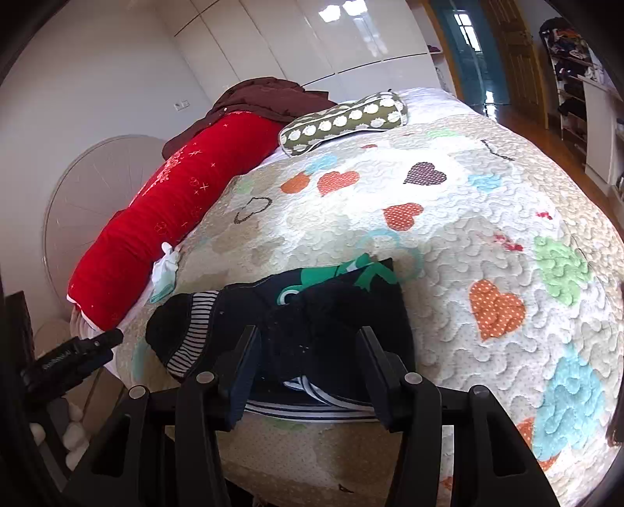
(1) Estimate the camera's range to the spot at pixel (243, 381). Report lengths in centimetres.
Solution: around 8.5 cm
(2) Next, the distance between the spot at pixel (186, 181) and the spot at pixel (268, 408). Report lengths in centimetres.
Solution: around 64.7 cm
(3) How much more distant than the spot at pixel (268, 408) is the spot at pixel (185, 312), in centimetres?
Solution: around 11.8 cm
(4) Work out how far the spot at pixel (390, 335) is from the camera's viewpoint. Report lengths in centimetres.
Solution: around 17.7 cm
(5) camera distance: the spot at pixel (186, 181) less than the spot at pixel (306, 408)? Answer yes or no.
Solution: no
(6) From this vantage point, how far off is the spot at pixel (422, 300), in centimetres?
Solution: around 20.2 cm
(7) how far apart the spot at pixel (185, 312) and the spot at pixel (422, 300)
Report lengths in centimetres.
Solution: around 29.2 cm
(8) How far from the spot at pixel (306, 408) is the spot at pixel (243, 381), in centimetres?
Solution: around 11.0 cm
